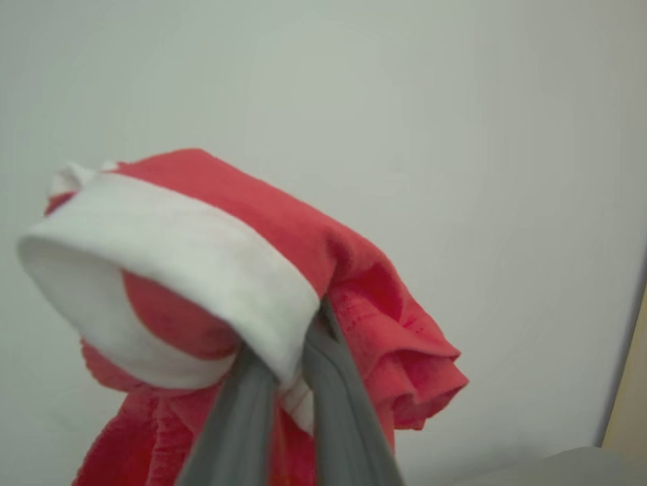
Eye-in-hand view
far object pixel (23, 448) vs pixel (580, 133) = pixel (580, 133)
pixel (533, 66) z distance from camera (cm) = 54.7
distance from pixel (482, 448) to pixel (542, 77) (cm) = 68.9
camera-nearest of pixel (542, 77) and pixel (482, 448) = pixel (542, 77)
